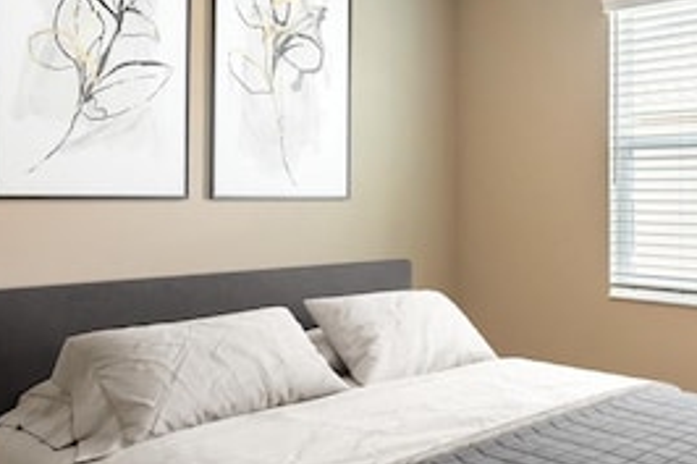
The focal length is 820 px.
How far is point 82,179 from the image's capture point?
3.09 m

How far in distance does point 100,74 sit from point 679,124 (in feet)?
7.92

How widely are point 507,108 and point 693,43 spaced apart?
1026 millimetres

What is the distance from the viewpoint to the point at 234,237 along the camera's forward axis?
11.7 feet

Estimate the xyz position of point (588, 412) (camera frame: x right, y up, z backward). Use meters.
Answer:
(0.73, -0.55, -2.47)

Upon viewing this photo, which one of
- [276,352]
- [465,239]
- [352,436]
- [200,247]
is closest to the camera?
[352,436]

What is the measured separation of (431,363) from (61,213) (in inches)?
57.4

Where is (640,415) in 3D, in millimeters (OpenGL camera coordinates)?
(877, -546, -2415)

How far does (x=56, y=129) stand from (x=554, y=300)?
2.39 m

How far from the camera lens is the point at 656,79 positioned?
3584 millimetres

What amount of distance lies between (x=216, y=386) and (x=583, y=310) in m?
2.00

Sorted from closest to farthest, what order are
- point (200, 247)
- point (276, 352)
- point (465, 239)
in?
point (276, 352) < point (200, 247) < point (465, 239)

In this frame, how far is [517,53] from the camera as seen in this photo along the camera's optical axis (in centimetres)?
412

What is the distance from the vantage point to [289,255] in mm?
3766

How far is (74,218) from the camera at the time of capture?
3.10 metres

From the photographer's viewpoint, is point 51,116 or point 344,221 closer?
point 51,116

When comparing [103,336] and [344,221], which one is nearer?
[103,336]

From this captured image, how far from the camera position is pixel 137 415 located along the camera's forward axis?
2.44m

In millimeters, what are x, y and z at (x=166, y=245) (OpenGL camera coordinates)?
(-709, -45, -3350)

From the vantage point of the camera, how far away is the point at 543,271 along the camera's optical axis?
160 inches

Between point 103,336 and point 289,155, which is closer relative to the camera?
point 103,336

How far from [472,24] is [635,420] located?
102 inches

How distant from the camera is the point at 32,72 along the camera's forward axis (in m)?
2.95
